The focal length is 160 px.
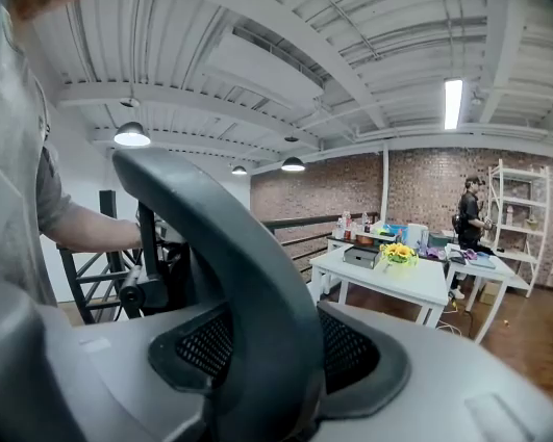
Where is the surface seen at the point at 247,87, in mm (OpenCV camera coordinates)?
(-382, -1746, 1695)

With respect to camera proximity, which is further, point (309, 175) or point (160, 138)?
point (309, 175)

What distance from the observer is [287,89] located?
1.770 metres

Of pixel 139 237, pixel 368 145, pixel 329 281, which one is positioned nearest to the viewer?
pixel 139 237

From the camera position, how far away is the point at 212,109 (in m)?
2.288

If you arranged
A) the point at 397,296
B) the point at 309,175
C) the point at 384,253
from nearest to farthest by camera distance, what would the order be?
the point at 397,296 < the point at 384,253 < the point at 309,175

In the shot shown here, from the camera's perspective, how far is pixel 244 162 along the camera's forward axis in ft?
20.162

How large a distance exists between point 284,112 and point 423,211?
3.417 m

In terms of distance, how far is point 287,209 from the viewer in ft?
17.654

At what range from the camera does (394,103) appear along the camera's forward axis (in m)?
2.007

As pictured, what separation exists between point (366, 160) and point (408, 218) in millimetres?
1652

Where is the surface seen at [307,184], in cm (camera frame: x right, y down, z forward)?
(95.6, -112.3, 471.1)

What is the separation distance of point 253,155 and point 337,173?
110.26 inches

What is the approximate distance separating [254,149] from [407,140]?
12.779 ft

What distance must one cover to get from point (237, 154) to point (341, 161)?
3118mm

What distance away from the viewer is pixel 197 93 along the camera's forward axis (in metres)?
2.044

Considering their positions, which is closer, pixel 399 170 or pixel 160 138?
pixel 399 170

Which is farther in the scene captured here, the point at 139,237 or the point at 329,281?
the point at 329,281

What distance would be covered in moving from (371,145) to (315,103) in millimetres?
1819

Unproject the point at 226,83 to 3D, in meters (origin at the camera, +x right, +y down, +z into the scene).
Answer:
(-0.771, -2.127, 1.931)

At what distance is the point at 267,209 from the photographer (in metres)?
6.236

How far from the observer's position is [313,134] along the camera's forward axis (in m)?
3.867

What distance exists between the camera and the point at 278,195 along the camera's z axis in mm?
5708
